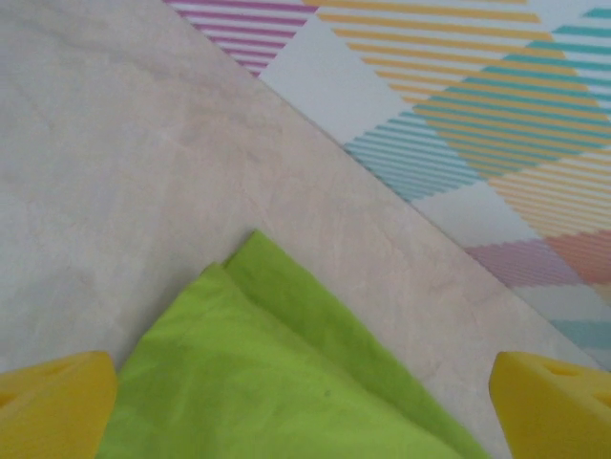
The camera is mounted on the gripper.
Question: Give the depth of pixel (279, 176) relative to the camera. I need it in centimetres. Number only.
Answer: 28.0

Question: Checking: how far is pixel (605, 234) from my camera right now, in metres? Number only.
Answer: 0.286

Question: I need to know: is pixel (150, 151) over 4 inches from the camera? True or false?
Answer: True.

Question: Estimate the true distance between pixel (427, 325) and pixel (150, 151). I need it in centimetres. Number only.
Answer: 27.2

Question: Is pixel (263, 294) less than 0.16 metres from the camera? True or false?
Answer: False.

